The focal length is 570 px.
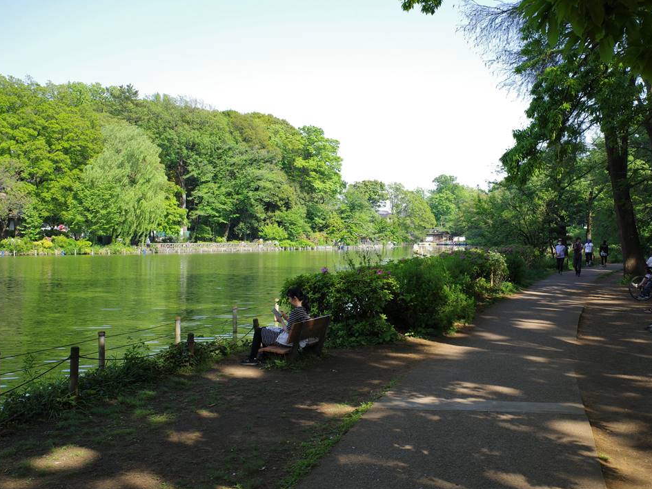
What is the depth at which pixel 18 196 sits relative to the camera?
60001mm

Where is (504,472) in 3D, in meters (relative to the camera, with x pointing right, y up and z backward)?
(1.42, -1.81, -4.45)

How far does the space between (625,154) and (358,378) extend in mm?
17951

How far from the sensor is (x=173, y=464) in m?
5.05

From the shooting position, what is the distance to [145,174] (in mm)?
65094

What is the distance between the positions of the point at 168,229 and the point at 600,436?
7074 centimetres

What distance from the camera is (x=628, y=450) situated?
5043mm

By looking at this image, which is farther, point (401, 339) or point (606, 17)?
point (401, 339)

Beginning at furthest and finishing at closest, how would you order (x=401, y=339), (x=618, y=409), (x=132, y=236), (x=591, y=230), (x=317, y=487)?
(x=132, y=236) > (x=591, y=230) > (x=401, y=339) > (x=618, y=409) > (x=317, y=487)

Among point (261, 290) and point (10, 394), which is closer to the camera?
point (10, 394)

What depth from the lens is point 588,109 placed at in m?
11.9

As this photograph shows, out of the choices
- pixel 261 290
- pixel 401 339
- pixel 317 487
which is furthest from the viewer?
pixel 261 290

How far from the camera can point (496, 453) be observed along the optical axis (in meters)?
4.85

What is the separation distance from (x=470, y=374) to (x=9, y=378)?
805cm

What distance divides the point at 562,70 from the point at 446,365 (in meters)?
6.34

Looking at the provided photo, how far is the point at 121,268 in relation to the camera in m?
40.7

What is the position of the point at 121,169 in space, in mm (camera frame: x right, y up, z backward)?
(-22359, 8245, -64436)

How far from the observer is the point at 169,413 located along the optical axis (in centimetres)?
661

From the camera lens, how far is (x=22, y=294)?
24.5 metres

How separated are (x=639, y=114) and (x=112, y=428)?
11.9 meters

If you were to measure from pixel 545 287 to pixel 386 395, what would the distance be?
1524 centimetres

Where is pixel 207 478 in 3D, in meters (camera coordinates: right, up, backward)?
(-0.96, -1.91, -4.69)
